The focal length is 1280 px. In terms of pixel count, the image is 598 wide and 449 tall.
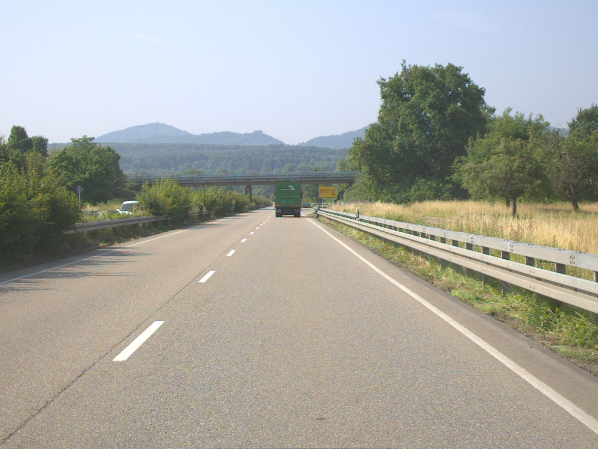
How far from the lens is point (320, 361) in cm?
1215

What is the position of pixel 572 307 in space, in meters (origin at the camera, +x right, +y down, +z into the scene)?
(3.37, 1.02, 15.81)

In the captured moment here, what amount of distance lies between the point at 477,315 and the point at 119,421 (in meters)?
9.23

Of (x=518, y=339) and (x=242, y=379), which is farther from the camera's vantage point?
(x=518, y=339)

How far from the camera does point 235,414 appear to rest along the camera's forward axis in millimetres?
9145

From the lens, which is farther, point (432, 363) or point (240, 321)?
point (240, 321)

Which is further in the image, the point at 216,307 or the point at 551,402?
the point at 216,307

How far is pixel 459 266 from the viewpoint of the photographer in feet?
87.0

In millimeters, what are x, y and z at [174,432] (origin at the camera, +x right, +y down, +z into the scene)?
(-812, 1351, 8382)

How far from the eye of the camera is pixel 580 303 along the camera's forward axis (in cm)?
1383

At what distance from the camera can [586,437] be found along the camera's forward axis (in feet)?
27.5

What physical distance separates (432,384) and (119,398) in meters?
2.67

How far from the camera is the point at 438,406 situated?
379 inches

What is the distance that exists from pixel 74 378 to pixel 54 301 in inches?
314

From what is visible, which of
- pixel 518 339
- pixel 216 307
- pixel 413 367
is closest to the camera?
pixel 413 367

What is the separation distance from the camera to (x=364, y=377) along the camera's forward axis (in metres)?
11.2

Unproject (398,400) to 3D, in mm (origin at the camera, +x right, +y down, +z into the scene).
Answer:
(769, 1345, 9871)

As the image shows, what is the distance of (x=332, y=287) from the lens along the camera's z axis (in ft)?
73.4

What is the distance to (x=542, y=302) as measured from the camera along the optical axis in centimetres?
1599

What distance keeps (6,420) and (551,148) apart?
2844 inches

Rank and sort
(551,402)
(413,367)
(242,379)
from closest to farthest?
(551,402)
(242,379)
(413,367)

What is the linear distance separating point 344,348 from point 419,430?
4.64 m

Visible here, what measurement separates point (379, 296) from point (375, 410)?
11.0m
